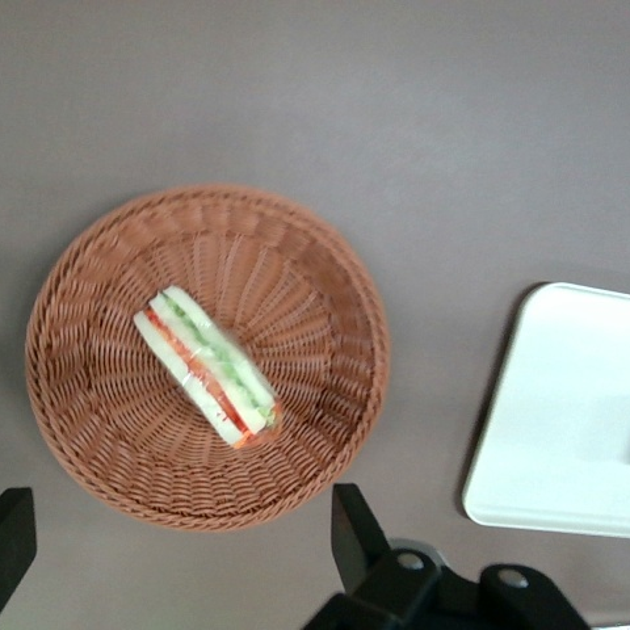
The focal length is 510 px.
If the arm's fingers were set just wide enough for the sandwich seen at (208, 365), would they be too narrow for the basket seen at (89, 433)?
(A) no
(B) yes
(B) yes

Which half of the frame is the better place to drop a tool that must not touch the part of the basket seen at (89, 433), left or right?
(A) left
(B) right
(B) right

Were the photo reflected across its vertical midline, where would the basket seen at (89, 433) end up, right or left?
(A) right
(B) left
(A) right

